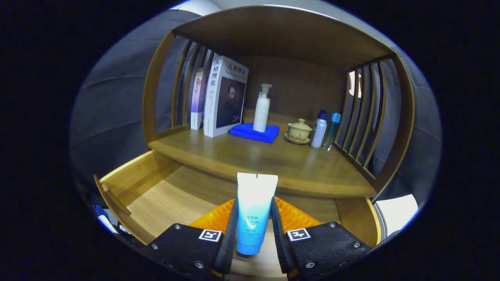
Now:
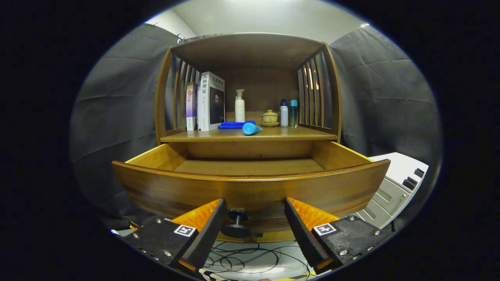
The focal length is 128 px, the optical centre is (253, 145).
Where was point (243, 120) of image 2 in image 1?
[263, 127]
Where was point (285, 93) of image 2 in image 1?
[327, 99]
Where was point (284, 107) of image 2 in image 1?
[322, 122]
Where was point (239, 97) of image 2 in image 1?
[263, 95]
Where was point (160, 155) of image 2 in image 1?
[145, 165]
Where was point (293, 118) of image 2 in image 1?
[330, 136]
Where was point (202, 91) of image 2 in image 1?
[210, 82]
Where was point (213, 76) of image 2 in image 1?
[231, 62]
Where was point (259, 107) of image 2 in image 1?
[289, 110]
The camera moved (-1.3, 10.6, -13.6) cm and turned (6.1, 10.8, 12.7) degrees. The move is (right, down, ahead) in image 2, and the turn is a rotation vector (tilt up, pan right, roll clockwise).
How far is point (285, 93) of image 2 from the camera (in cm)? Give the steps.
Match in image 1: (327, 99)
Lens distortion: too large to triangulate
Depth by eye ~ 61.8 cm
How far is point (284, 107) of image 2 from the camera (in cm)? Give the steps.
Match in image 1: (322, 122)
Lens distortion: too large to triangulate
Depth by eye ~ 51.4 cm
